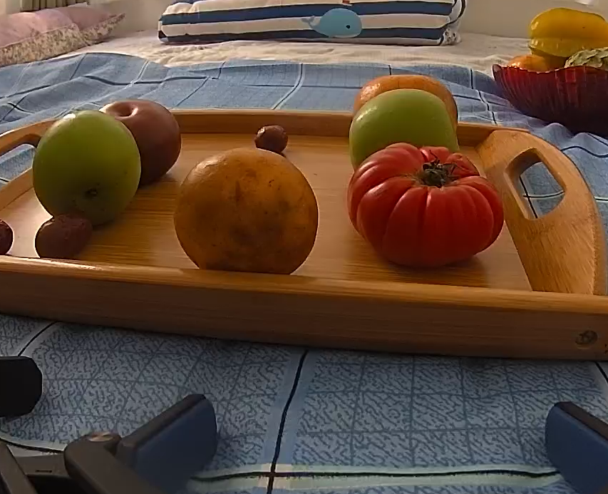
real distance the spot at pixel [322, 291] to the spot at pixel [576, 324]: 9 cm
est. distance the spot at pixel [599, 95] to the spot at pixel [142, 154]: 44 cm
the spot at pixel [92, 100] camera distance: 58 cm
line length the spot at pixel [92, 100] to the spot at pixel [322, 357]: 52 cm
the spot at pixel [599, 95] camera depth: 46 cm
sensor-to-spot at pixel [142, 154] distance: 30 cm
